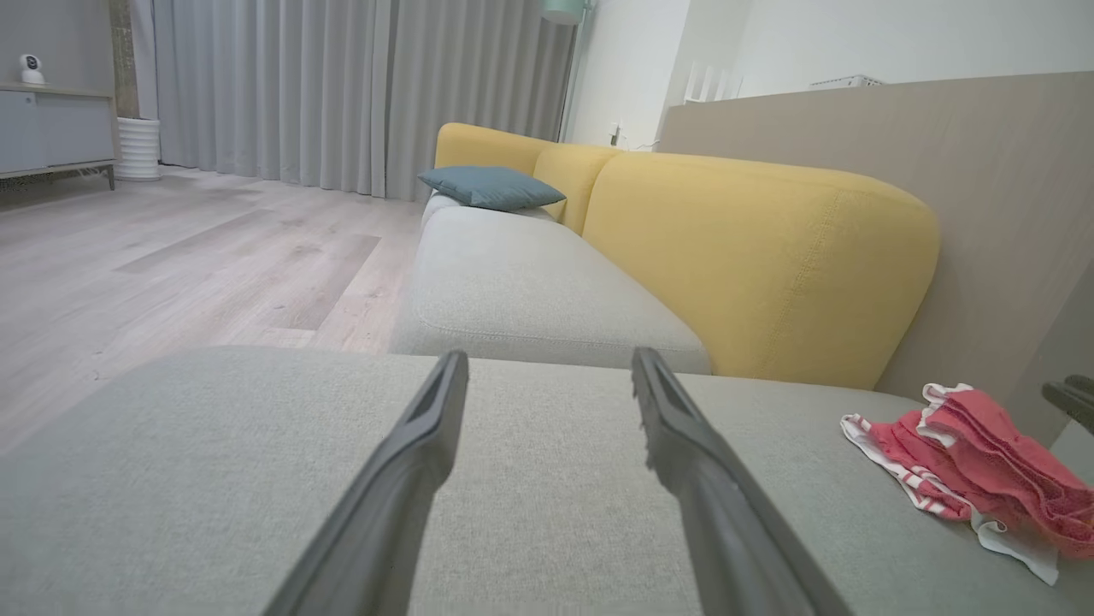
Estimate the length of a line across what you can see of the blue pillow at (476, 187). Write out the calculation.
True span ~ 55.1 cm
Opposite edges: (430, 186), (558, 190)
Apparent span = sqrt((558 - 430)**2 + (190 - 186)**2) = 128 px
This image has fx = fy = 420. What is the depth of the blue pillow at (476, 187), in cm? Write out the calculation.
Distance = focal length * true span / apparent span = 420 * 55.1 / 128 = 180.8 cm
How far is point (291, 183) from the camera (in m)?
3.283
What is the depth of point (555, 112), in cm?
353.9
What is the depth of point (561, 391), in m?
0.440
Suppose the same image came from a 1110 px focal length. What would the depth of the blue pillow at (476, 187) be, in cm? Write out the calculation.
Distance = focal length * true span / apparent span = 1110 * 55.1 / 128 = 477.8 cm
